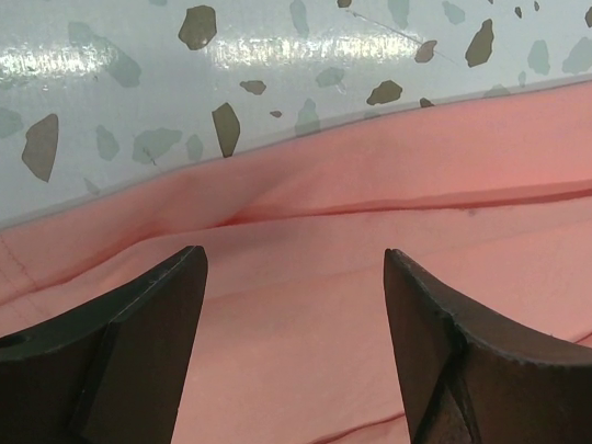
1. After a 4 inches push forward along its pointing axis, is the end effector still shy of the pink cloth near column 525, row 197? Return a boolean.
False
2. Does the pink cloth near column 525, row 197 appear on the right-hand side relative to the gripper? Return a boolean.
True
